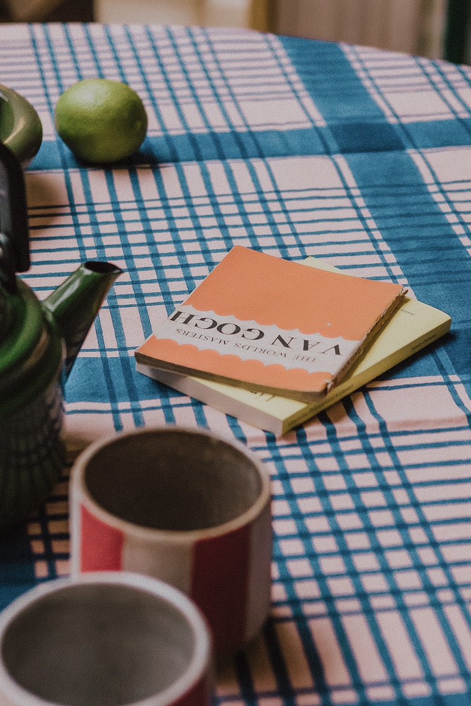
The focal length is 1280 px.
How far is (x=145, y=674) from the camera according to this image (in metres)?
0.55

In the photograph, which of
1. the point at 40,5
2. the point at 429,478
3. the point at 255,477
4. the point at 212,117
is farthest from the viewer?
the point at 40,5

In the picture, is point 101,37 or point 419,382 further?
point 101,37

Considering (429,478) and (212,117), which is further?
(212,117)

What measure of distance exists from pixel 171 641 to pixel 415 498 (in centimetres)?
24

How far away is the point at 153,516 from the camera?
645mm

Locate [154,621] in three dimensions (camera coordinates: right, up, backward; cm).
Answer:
(-3, -11, -54)

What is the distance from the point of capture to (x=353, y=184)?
43.4 inches

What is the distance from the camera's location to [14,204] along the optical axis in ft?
2.26

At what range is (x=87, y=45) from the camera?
136 centimetres

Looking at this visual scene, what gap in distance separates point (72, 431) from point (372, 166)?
0.47 metres

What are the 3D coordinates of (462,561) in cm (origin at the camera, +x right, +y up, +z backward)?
(12, -11, -70)

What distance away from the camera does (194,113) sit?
1.22 metres

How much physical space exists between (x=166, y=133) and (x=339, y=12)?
1.58 metres

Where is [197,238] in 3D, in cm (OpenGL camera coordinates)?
(-3, 9, -100)

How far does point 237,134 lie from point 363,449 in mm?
486

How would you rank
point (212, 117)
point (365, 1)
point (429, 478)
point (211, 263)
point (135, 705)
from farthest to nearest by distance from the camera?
point (365, 1), point (212, 117), point (211, 263), point (429, 478), point (135, 705)

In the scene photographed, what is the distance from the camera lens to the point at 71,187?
1.08 meters

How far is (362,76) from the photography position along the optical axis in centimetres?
131

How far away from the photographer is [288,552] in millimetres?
702

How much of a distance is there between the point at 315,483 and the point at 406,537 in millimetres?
66

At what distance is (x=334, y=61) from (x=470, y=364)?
0.58m

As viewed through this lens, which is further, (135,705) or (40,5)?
(40,5)
